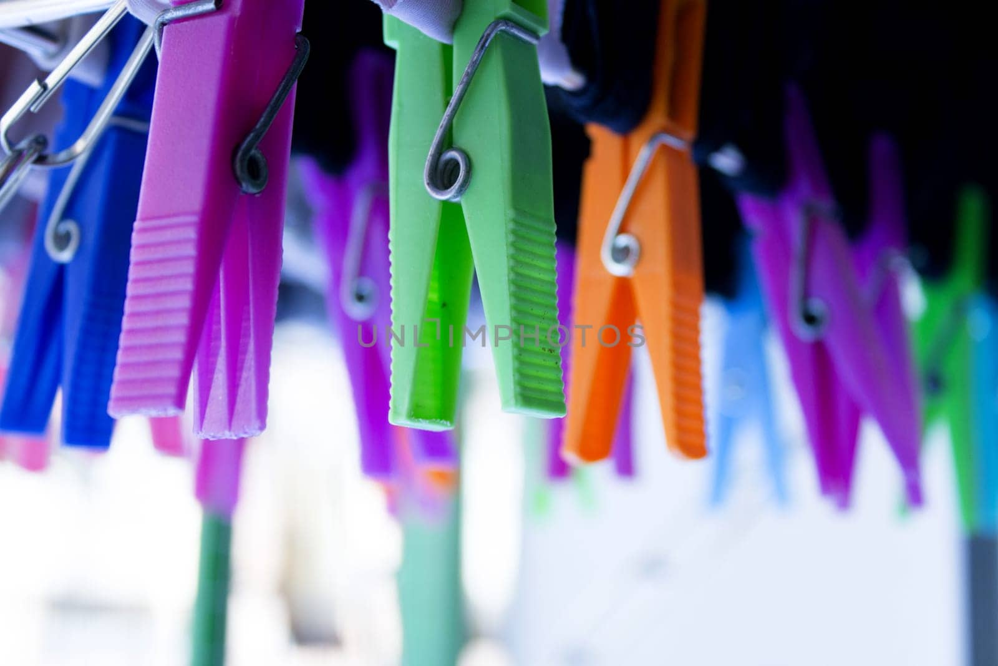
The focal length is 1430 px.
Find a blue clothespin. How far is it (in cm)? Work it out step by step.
Pixel: (745, 384)
Opposite edges: (721, 502), (745, 243)
Apparent size = √((745 - 721)² + (502 - 243)²) = 260 px
Physical size ≈ 5.7 cm
Distance from the camera = focal length × physical size / apparent size = 1430 × 5.7 / 260 = 31.4 cm
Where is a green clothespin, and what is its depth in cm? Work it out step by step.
Pixel: (955, 346)
Opposite edges: (964, 190), (964, 525)
Apparent size = 525 - 190 = 335 px
Physical size ≈ 7.8 cm
Distance from the camera = focal length × physical size / apparent size = 1430 × 7.8 / 335 = 33.3 cm
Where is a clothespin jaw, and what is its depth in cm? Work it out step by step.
Pixel: (423, 241)
Opposite edges: (414, 28), (429, 426)
Apparent size = √((429 - 414)² + (426 - 28)²) = 398 px
Physical size ≈ 5.5 cm
Distance from the camera = focal length × physical size / apparent size = 1430 × 5.5 / 398 = 19.8 cm
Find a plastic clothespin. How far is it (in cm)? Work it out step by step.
Pixel: (368, 269)
Opposite edges: (357, 57), (387, 479)
Apparent size = √((387 - 357)² + (479 - 57)²) = 423 px
Physical size ≈ 7.7 cm
Distance from the camera = focal length × physical size / apparent size = 1430 × 7.7 / 423 = 26.0 cm
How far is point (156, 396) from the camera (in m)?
0.18
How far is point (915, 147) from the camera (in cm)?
34.2
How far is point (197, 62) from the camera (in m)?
0.19
